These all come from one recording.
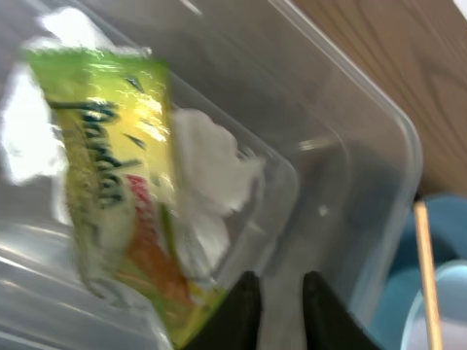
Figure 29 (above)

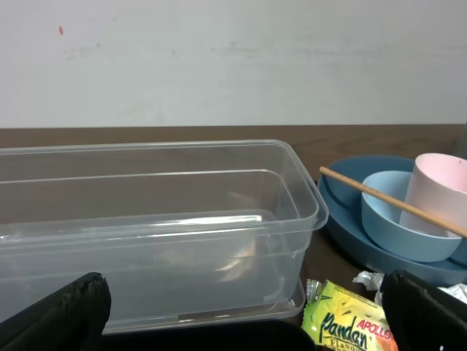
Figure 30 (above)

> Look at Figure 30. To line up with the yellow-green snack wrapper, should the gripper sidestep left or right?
Right.
